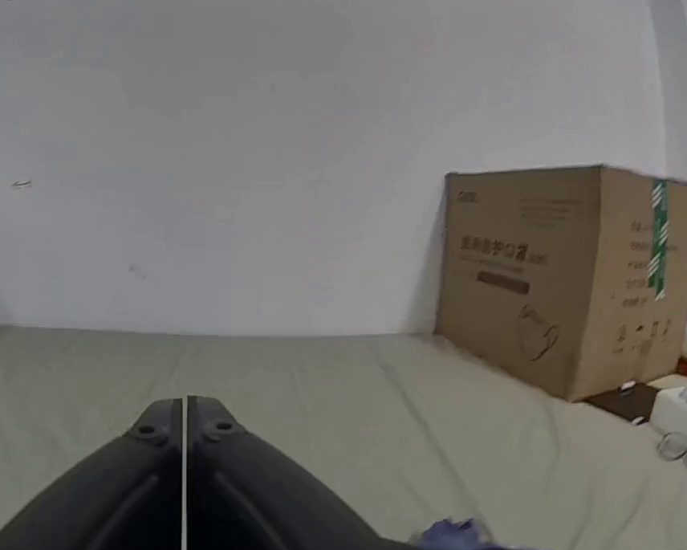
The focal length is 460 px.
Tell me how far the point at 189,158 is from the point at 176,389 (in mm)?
578

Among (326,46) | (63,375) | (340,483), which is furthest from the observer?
(326,46)

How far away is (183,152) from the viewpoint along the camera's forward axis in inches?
40.46

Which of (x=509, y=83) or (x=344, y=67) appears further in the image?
(x=509, y=83)

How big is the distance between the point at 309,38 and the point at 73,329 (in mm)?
954

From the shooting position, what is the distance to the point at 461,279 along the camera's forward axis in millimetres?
1245

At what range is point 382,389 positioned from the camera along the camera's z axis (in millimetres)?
887

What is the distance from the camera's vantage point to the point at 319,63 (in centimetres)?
110.8

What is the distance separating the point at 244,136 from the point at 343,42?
383 mm

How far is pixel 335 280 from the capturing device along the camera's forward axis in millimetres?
1248

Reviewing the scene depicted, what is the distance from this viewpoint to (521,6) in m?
1.37

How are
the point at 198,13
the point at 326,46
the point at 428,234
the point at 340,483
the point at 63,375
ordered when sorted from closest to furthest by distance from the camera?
the point at 340,483 < the point at 63,375 < the point at 198,13 < the point at 326,46 < the point at 428,234

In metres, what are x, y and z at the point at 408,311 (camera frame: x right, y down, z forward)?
(0.196, 0.107, 1.365)

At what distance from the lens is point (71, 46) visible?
0.89 m

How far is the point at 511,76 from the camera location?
1.39 meters

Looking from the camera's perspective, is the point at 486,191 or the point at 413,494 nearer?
the point at 413,494

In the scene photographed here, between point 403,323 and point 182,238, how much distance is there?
67.6 cm

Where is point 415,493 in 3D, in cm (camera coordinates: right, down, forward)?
(11.0, 27.9, 56.5)

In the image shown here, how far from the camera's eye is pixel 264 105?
3.512ft

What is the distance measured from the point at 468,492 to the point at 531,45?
1423 millimetres

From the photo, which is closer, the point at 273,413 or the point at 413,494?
the point at 413,494

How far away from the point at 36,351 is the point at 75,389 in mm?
207

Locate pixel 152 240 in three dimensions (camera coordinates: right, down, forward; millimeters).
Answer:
(-474, -83, 1070)
